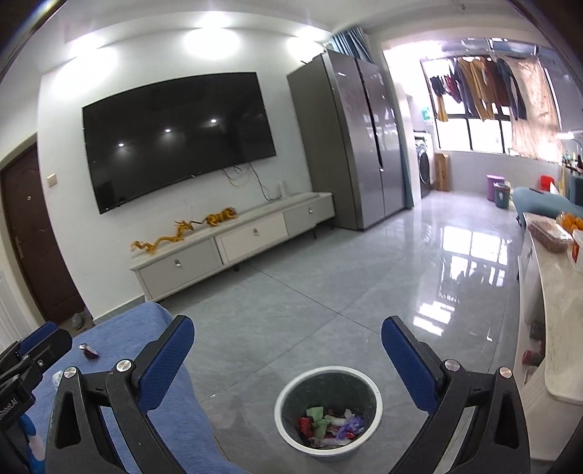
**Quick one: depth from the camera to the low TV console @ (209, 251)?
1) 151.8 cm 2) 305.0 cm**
1

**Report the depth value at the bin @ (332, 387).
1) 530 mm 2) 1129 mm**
1

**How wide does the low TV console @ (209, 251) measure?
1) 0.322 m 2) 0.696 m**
1

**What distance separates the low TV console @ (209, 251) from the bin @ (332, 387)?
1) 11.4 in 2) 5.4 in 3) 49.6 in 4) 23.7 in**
3

